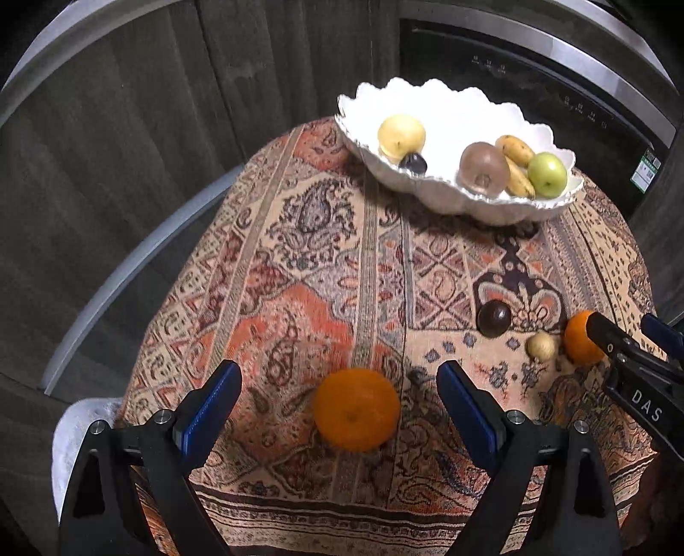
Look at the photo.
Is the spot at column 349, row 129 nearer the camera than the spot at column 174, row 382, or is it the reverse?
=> spot at column 174, row 382
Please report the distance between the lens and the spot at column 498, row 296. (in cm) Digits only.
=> 18.7
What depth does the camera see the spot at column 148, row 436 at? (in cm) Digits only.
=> 5.5
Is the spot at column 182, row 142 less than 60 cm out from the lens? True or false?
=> true
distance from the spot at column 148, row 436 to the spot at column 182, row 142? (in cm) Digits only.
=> 37.6
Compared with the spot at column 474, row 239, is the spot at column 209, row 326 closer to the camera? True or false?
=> true
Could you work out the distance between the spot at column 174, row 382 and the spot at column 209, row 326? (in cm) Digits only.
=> 5.4
